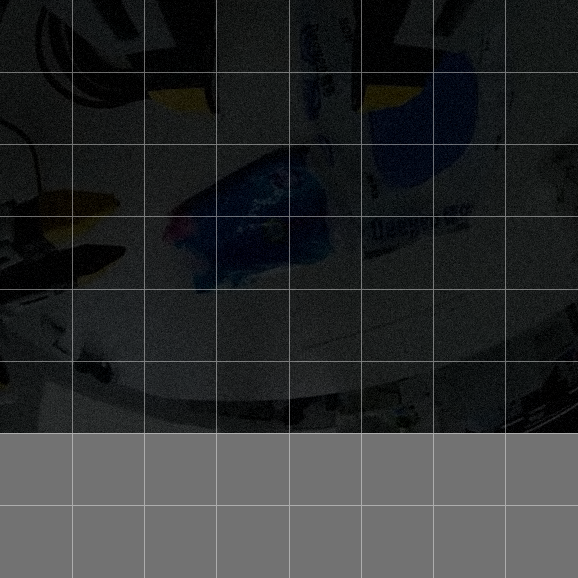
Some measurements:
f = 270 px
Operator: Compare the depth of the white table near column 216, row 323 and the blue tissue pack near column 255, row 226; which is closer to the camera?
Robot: the blue tissue pack
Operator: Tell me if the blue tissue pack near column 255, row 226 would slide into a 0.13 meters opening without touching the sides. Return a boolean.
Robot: true
